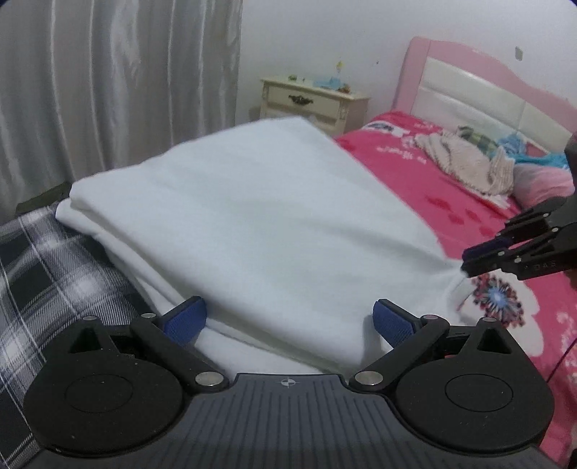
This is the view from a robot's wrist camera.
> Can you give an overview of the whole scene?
The setting is a bedroom with a bed covered in a pink and red floral bedspread, a pink headboard and a cream nightstand beside it. Grey curtains hang at the left, above a dark plaid fabric. In front, two black robotic grippers are at a large piece of white cloth.
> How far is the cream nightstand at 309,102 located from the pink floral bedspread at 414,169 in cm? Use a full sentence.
The pink floral bedspread at 414,169 lies at a distance from the cream nightstand at 309,102 of about 82.2 centimeters.
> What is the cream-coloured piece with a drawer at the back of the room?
It is a small nightstand.
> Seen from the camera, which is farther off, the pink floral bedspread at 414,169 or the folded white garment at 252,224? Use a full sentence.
Of the pink floral bedspread at 414,169 and the folded white garment at 252,224, the one with the larger depth is the pink floral bedspread.
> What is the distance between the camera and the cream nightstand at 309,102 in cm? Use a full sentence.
The cream nightstand at 309,102 is at a depth of 128.3 centimeters.
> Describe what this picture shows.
A black gripper is at a piece of white cloth in a bedroom, with another black gripper reaching in from the right.
